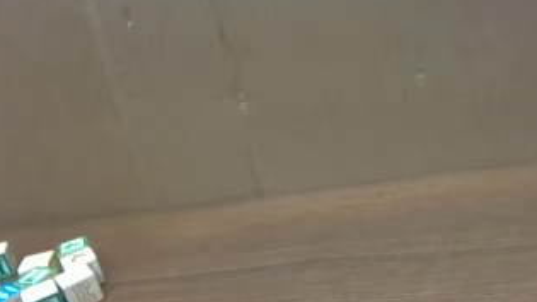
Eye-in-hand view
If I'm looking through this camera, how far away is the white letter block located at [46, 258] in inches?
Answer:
approximately 21.6 inches
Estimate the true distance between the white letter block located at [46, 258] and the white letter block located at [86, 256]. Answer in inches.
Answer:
approximately 1.9 inches
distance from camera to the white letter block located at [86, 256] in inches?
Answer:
approximately 21.1 inches
